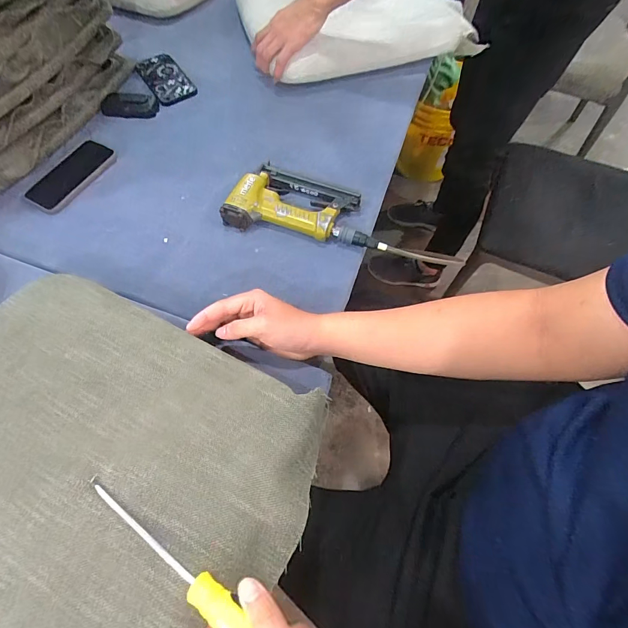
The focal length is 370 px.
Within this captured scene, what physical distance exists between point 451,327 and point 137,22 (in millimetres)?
1066

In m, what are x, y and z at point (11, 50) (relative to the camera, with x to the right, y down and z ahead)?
(-0.465, -0.406, 0.524)

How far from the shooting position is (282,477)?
0.37 m

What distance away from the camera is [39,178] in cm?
65.0

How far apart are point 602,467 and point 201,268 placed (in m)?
0.51

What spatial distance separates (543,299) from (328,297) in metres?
0.26

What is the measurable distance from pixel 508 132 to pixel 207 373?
3.091ft

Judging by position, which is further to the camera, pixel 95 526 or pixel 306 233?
pixel 306 233

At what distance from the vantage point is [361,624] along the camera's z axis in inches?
18.78

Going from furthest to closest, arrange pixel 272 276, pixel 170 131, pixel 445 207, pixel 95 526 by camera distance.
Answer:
pixel 445 207 → pixel 170 131 → pixel 272 276 → pixel 95 526

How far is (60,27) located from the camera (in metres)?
0.59

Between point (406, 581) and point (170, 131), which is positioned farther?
point (170, 131)

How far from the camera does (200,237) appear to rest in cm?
59.0

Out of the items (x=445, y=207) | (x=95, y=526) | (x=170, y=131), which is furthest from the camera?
(x=445, y=207)

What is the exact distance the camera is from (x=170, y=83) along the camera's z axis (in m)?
0.76

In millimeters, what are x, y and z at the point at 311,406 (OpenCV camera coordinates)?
(-5, 100, 415)

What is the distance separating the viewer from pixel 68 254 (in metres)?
0.57

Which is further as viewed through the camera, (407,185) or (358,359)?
(407,185)

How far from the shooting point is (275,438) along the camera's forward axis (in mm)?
389

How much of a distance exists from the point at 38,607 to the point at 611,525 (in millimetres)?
456

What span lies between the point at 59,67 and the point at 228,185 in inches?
14.22

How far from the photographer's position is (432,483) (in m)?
0.50

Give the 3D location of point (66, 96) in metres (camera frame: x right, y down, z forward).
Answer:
(-0.466, -0.410, 0.652)
